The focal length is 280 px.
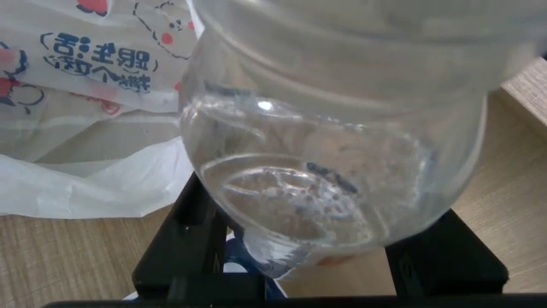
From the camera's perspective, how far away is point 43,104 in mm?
230

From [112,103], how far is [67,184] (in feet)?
0.478

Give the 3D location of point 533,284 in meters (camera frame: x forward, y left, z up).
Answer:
(0.305, -0.289, -0.144)

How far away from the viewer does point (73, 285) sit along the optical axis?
17.3cm

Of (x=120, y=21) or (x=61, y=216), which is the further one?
(x=120, y=21)

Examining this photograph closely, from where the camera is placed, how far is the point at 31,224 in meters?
0.184

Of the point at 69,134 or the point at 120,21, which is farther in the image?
the point at 120,21

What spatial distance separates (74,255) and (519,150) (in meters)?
0.421

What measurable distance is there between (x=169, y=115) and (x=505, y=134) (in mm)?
375

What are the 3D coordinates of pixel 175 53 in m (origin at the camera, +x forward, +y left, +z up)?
(0.342, 0.119, 0.124)

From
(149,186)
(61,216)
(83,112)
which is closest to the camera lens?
(61,216)

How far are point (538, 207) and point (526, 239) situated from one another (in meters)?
0.039

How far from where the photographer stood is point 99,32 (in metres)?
0.282

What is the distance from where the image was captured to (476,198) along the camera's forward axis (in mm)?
327

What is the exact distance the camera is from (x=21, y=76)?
233 millimetres

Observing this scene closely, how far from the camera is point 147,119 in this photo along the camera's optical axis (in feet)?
0.974

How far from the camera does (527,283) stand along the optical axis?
30.9 centimetres

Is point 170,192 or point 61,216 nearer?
point 61,216

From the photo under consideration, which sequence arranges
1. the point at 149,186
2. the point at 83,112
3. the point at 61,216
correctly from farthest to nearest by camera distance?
the point at 83,112, the point at 149,186, the point at 61,216

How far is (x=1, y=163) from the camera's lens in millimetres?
137

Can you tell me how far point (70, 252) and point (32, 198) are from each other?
0.194ft

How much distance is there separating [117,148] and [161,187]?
0.089 metres

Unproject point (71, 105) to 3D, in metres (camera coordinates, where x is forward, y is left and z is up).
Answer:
(0.246, 0.180, 0.043)
